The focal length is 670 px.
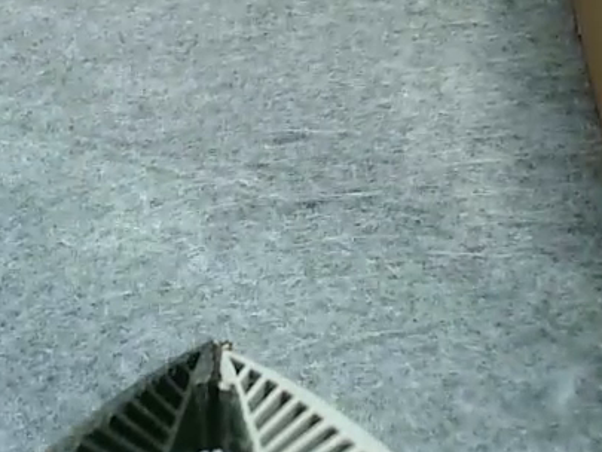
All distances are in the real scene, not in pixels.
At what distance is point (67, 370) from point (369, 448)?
0.401 ft

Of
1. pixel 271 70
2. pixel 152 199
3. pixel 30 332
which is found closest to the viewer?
pixel 30 332

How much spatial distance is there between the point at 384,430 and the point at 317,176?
8.4 cm

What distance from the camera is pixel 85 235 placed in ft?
0.697

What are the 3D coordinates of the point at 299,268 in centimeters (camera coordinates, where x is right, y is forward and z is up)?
(0.0, 20.4, -1.3)

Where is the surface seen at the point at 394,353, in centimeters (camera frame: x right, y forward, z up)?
(2.6, 19.0, -3.6)

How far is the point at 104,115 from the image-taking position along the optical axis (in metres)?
0.237

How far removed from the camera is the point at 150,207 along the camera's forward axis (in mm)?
217

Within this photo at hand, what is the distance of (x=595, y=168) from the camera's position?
8.58 inches

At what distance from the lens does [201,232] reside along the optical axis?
211 millimetres

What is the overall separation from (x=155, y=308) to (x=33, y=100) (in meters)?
0.098

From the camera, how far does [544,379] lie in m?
0.185

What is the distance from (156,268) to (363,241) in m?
0.065

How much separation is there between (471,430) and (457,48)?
13.4cm

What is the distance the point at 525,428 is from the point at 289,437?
3.99 inches

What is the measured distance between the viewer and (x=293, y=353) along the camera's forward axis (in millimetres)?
191

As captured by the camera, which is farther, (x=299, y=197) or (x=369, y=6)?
(x=369, y=6)

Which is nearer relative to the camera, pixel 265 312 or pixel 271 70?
pixel 265 312

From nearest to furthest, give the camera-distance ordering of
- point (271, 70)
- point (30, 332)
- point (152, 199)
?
point (30, 332) < point (152, 199) < point (271, 70)

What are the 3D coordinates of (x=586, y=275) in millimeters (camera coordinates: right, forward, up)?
(82, 200, -15)

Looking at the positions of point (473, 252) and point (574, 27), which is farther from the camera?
point (574, 27)

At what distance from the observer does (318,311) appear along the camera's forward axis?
7.75 inches

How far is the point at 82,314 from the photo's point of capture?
0.199 m
